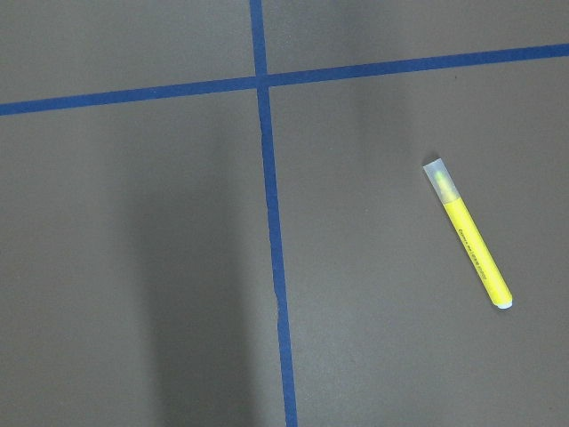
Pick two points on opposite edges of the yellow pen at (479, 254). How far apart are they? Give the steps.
Physical span: about 13.5 cm
Edges: (431, 162), (507, 308)
Span in the image = sqrt((507 - 431)^2 + (308 - 162)^2) = 165 px
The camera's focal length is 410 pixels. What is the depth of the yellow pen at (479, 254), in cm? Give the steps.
Depth = focal length * physical span / span in the image = 410 * 13.5 / 165 = 33.5 cm
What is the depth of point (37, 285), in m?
0.367
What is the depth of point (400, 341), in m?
0.352
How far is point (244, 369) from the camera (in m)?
0.360
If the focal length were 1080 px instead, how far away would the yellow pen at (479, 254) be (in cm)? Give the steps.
Depth = focal length * physical span / span in the image = 1080 * 13.5 / 165 = 88.4 cm
